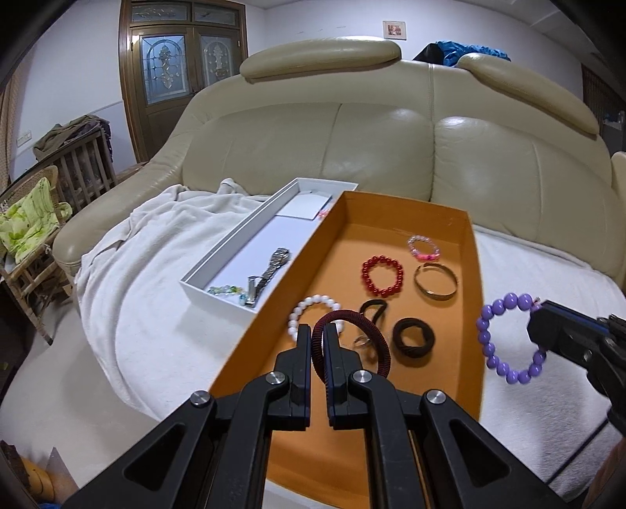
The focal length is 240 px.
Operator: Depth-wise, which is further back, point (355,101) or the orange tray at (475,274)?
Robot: That would be point (355,101).
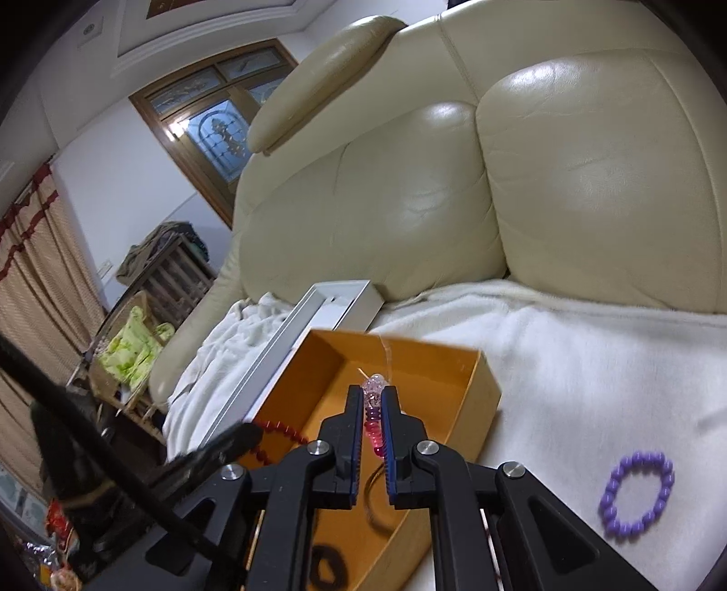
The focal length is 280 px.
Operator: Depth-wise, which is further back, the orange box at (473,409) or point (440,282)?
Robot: That would be point (440,282).
